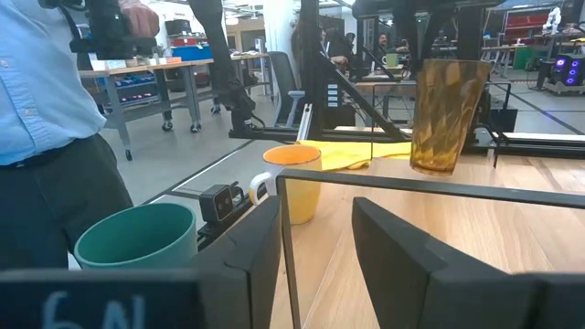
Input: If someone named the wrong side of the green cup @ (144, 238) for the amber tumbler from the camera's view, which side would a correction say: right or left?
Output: Right.
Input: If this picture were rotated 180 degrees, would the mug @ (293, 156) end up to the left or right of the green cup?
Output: Left.
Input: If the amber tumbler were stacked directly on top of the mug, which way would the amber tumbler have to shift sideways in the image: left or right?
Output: Left.
